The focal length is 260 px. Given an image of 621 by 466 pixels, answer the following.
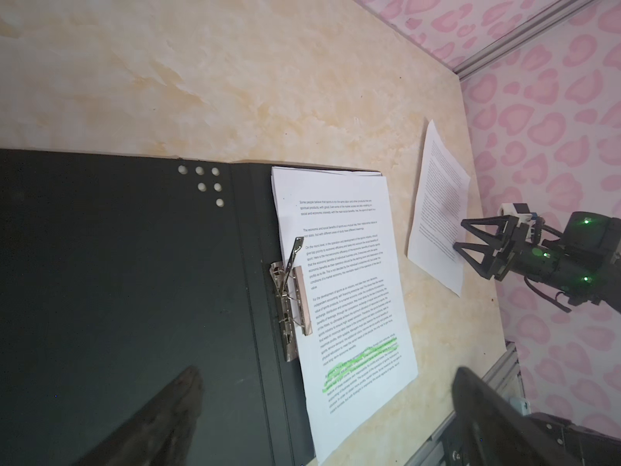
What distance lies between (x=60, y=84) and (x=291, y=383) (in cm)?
31.7

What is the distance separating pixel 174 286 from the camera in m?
0.232

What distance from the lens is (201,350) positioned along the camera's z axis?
0.777ft

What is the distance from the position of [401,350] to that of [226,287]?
0.942 feet

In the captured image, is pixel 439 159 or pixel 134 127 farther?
pixel 439 159

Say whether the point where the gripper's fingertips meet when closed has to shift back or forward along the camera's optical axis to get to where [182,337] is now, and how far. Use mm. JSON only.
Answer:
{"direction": "forward", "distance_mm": 136}

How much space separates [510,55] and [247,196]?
2.625ft

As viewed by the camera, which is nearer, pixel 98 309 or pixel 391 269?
pixel 98 309

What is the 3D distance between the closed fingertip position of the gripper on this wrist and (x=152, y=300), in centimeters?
18.4

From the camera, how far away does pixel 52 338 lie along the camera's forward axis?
0.186 metres

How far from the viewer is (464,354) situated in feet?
1.687

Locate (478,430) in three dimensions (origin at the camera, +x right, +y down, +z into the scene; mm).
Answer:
(51, 56, 76)

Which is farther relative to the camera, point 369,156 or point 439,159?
point 439,159

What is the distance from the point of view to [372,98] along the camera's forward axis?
1.467 ft

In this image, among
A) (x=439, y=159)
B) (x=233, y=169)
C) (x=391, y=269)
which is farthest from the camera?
(x=439, y=159)

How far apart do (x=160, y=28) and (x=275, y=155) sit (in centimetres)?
15.1

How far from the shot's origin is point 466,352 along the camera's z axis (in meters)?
0.521

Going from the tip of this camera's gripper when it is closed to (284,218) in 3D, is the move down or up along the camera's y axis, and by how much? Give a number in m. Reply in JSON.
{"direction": "up", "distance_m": 0.066}

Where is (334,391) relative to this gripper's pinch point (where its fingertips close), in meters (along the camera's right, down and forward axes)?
(0.026, 0.129, 0.221)

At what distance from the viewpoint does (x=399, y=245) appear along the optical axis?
0.434 meters

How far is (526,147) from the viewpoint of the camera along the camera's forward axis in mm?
641

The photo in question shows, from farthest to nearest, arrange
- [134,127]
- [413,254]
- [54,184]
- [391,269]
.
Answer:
1. [413,254]
2. [391,269]
3. [134,127]
4. [54,184]

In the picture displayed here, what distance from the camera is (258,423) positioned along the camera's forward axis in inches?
10.12

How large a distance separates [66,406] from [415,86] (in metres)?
0.670

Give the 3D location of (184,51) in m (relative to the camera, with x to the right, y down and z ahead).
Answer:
(-0.125, -0.169, 0.268)

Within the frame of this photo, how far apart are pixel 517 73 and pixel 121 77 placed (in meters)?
0.850

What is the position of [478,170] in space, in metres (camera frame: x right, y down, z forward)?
(0.490, -0.170, 0.731)
